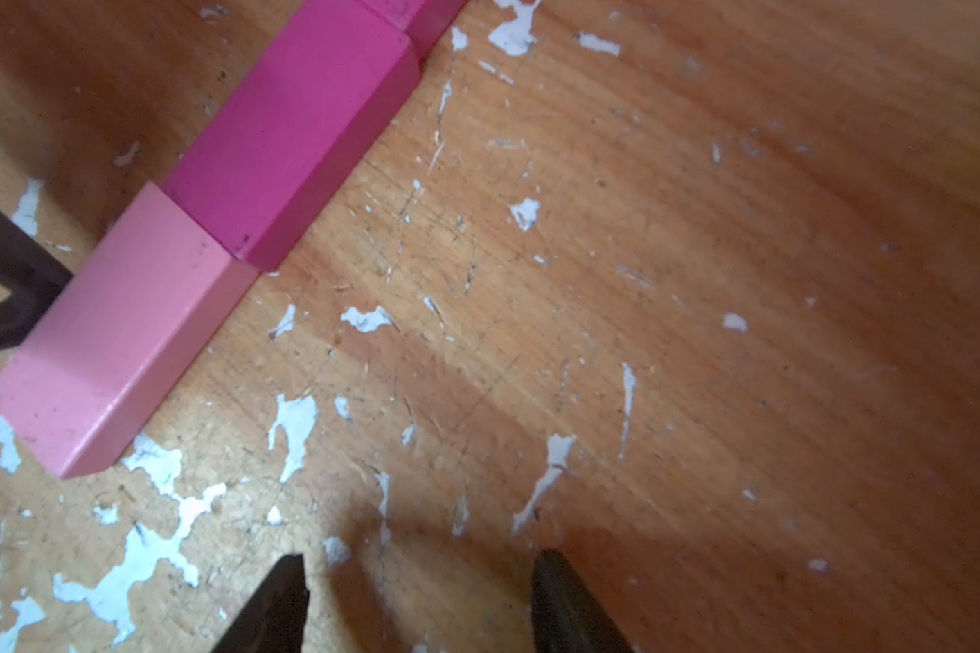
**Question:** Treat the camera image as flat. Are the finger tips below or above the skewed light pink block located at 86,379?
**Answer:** below

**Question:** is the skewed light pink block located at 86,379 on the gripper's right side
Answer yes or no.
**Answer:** no

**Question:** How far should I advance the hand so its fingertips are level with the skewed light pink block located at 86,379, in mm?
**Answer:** 28 millimetres

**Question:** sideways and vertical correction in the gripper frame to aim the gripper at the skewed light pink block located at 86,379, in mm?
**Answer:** left by 79 millimetres / up by 27 millimetres

